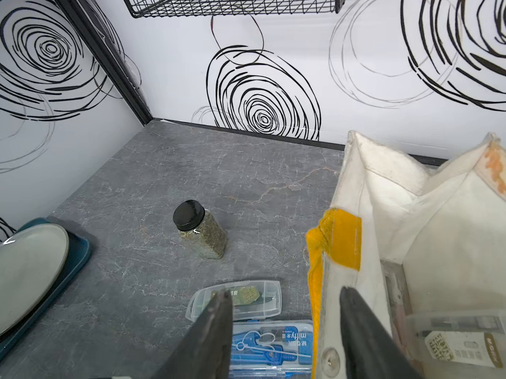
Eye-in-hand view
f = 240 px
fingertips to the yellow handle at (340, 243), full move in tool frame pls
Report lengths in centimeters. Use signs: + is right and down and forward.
(+3.9, +4.2, +7.3)
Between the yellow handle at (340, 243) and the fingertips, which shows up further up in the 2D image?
The yellow handle at (340, 243)
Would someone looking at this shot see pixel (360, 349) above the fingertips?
No
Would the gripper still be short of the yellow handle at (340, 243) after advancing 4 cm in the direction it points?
Yes
